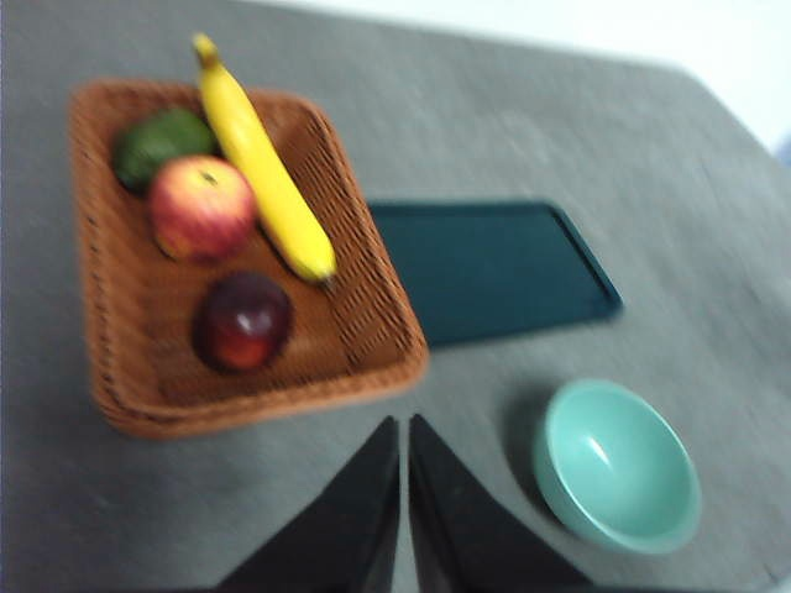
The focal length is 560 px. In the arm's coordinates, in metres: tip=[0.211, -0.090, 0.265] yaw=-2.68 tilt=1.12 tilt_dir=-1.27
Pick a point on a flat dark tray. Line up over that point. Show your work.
Flat dark tray: pixel (488, 272)
Where the gripper would land: below the picture
Error right in the picture: about 0.159 m
Error up in the picture: about 0.320 m
Picture right, in the arm's axes = (cos(yaw), sin(yaw)) = (cos(-2.68), sin(-2.68)) = (-0.895, -0.445)
Picture up, in the arm's axes = (-sin(yaw), cos(yaw)) = (0.445, -0.895)
Move = error right * picture right + error up * picture up = 0.159 * (-0.895, -0.445) + 0.320 * (0.445, -0.895) = (0.000, -0.357) m
Target = tip + move = (0.211, -0.090) + (0.000, -0.357) = (0.211, -0.447) m
Distance to move = sqrt(0.000^2 + (-0.357)^2) = 0.357 m
Lined up to begin with (within 0.02 m)? 0.357 >= 0.02, so no
